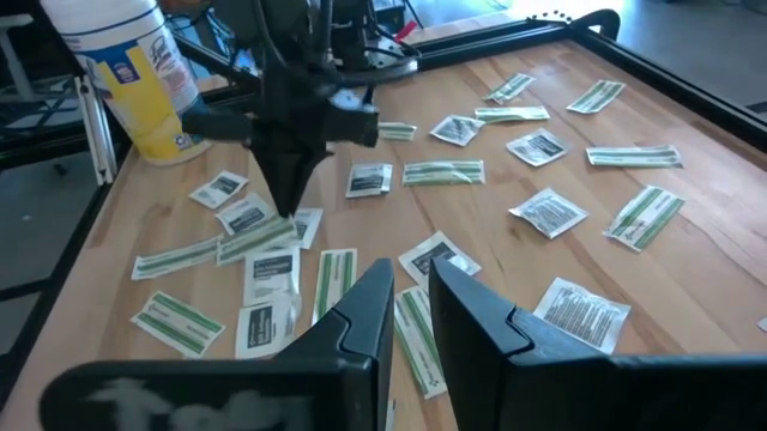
Question: Pushing it toward the image centre, which direction does the green strip seen at (161, 298) go: right or left?
A: left
B: right
Answer: B

Question: To bring the green strip seen at (161, 298) into the middle of the view after focusing on the white packet seen at (549, 211), should I tell the operator to pan left or right?
A: left
B: right
Answer: A

